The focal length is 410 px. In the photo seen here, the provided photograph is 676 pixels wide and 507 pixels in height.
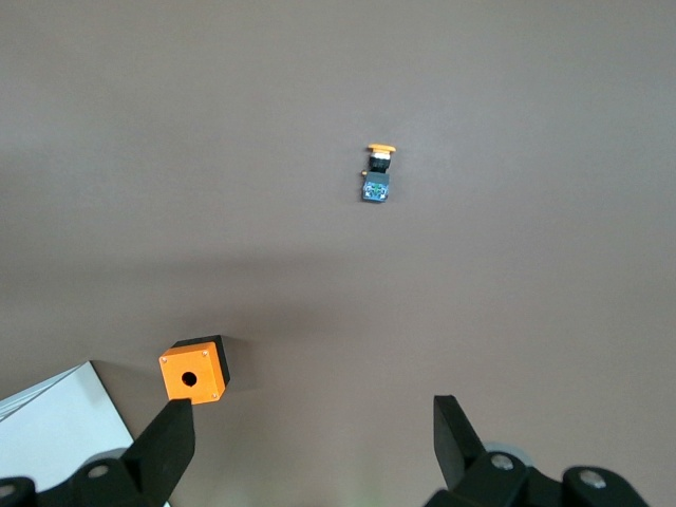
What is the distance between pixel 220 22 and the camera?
1.835 feet

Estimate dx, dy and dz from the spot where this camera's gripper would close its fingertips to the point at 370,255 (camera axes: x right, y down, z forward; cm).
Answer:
(5.5, -6.0, 44.7)

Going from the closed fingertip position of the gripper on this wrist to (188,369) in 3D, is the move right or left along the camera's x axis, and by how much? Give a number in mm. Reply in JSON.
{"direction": "left", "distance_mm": 203}

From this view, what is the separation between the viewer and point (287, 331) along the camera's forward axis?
0.630m

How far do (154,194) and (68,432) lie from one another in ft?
1.122

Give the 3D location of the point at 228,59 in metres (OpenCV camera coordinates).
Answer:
(-0.156, -0.273, 0.567)

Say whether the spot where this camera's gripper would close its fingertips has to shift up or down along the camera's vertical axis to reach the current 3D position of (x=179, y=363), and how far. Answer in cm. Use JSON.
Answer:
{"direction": "down", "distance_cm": 9.3}

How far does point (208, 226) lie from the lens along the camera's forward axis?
605mm

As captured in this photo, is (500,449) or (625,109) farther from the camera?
(500,449)

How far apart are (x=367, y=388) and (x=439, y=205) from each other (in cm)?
30.5

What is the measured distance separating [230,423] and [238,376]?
0.267 ft

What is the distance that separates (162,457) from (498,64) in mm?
617

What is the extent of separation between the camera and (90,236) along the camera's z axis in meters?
0.606

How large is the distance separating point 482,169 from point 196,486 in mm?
679

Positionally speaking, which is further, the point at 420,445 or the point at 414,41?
the point at 420,445

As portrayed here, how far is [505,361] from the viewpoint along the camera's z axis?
63.7cm

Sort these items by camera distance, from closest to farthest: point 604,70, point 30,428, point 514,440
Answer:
point 30,428, point 604,70, point 514,440

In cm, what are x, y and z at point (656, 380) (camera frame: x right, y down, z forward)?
(50.1, 19.9, 64.2)

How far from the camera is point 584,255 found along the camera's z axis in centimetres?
61.1

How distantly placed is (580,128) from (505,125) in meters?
0.109

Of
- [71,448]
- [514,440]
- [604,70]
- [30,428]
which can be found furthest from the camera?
[514,440]

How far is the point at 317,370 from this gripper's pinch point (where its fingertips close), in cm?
49.2

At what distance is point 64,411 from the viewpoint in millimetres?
548

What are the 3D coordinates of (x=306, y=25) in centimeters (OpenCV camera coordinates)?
(-4.6, -31.6, 56.0)

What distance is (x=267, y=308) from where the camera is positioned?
624 millimetres

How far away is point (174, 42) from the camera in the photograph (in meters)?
0.564
